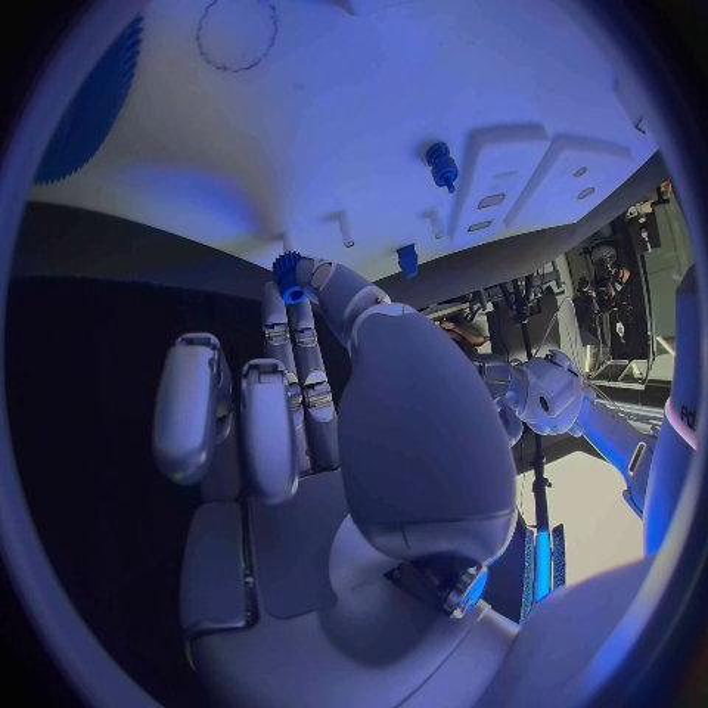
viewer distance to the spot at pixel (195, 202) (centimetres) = 7.0
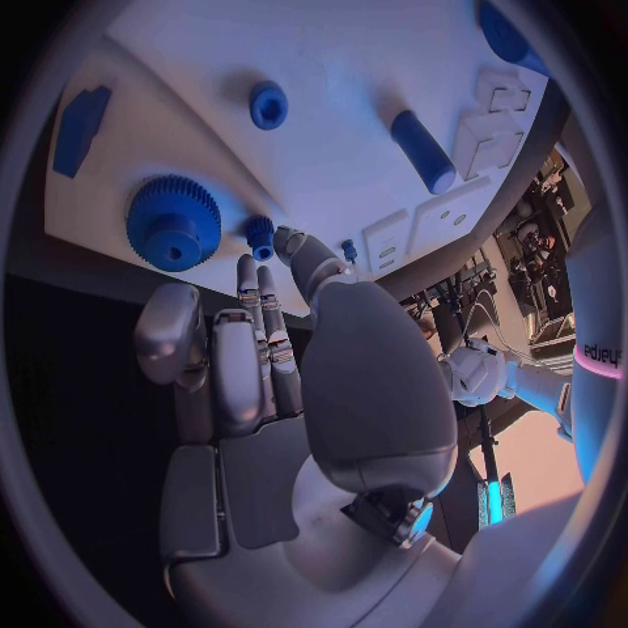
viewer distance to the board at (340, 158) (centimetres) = 8.9
